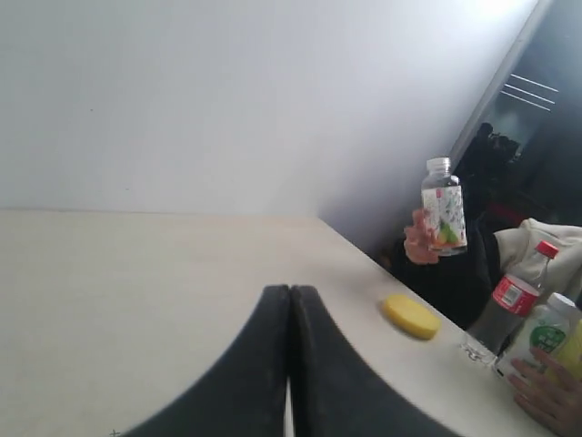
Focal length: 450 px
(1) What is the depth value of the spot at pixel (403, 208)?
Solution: ~1452 mm
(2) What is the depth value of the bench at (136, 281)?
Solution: ~608 mm
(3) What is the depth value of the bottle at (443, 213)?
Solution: ~746 mm
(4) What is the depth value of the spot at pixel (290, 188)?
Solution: ~1016 mm
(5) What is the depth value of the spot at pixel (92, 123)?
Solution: ~645 mm
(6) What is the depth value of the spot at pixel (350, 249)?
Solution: ~1045 mm
